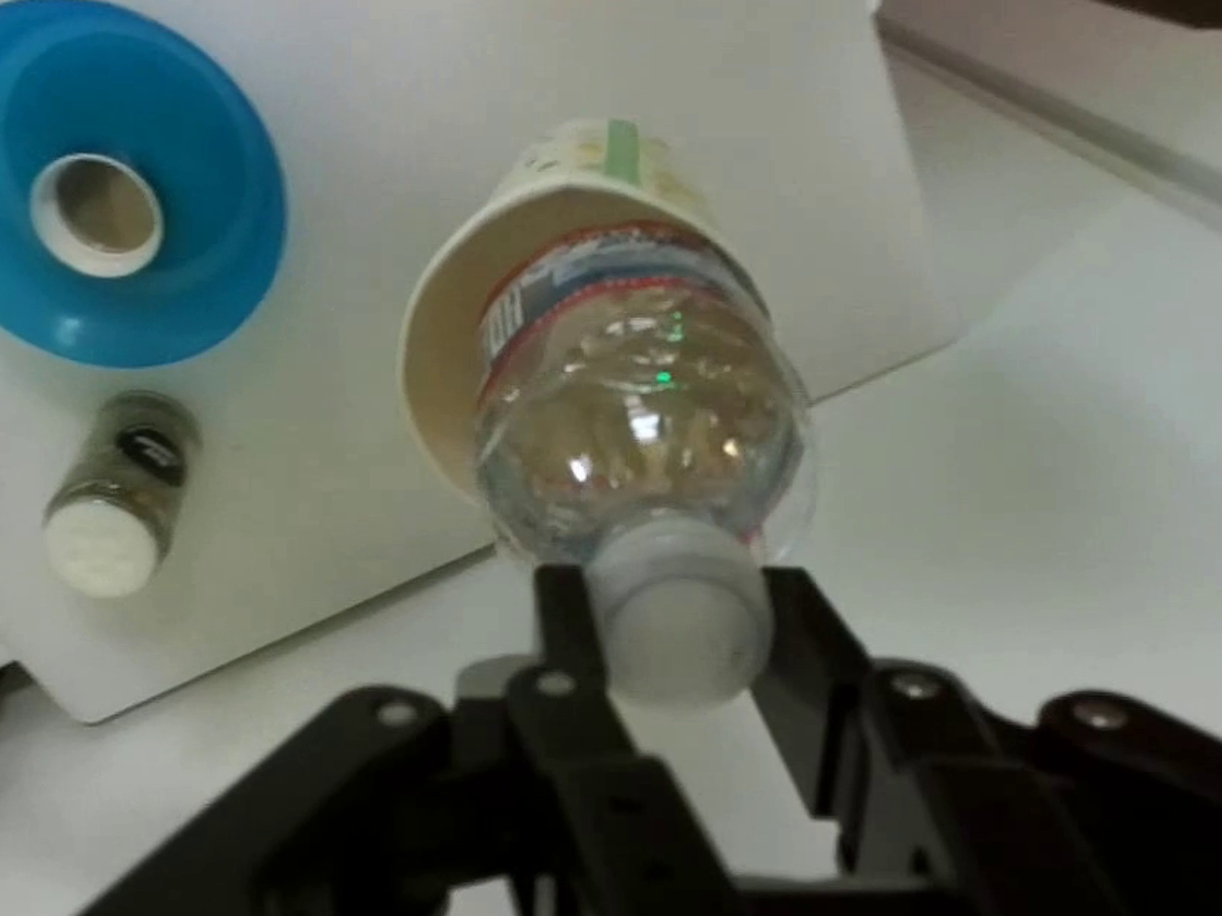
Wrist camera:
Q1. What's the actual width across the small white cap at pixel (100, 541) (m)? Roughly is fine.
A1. Approximately 0.04 metres

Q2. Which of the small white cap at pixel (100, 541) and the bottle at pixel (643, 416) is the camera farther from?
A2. The small white cap

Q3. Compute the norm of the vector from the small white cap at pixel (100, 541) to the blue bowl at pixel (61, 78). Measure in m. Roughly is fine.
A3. Approximately 0.16 metres

